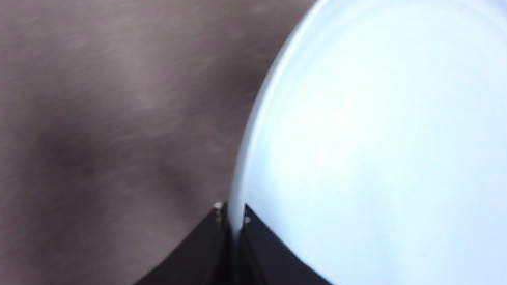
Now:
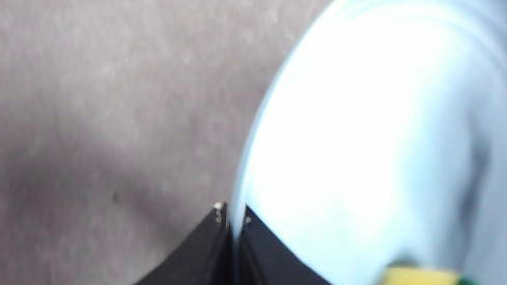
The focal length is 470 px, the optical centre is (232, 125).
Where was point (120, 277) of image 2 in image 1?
hidden
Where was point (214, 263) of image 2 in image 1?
on the gripper
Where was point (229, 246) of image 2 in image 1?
on the gripper
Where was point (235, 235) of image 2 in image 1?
on the gripper
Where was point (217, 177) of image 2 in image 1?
hidden
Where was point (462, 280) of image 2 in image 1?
out of view
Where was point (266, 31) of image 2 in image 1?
out of view
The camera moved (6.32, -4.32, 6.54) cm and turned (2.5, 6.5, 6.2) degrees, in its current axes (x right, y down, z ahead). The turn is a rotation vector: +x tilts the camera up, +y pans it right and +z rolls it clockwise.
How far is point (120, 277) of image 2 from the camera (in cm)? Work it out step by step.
Match in image 1: hidden, so can't triangulate
Depth ≈ 29.5 cm
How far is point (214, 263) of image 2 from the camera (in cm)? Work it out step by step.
Match in image 1: it moves with the camera, so can't triangulate
Depth ≈ 9.8 cm
